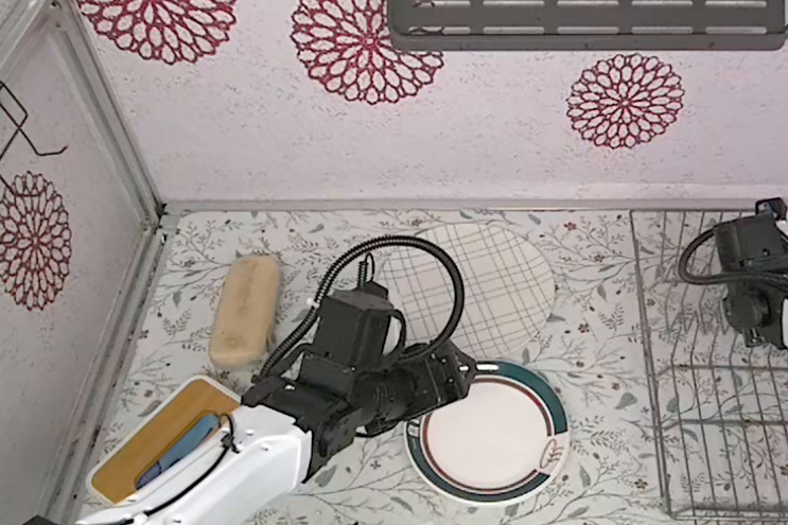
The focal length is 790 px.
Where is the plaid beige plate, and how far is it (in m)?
(508, 292), 1.123 m
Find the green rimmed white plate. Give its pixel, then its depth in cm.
(479, 474), 93.6 cm
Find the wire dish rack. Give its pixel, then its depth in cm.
(746, 432), 97.8 cm
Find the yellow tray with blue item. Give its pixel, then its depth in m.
(197, 401), 0.951 m
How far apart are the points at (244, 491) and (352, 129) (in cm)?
72.0
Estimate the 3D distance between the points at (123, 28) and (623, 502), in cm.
87.6
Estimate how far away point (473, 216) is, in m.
1.23
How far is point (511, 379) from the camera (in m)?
1.01
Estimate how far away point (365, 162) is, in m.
1.21
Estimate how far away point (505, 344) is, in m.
1.06
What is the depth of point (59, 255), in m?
1.03
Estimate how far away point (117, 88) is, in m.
1.10
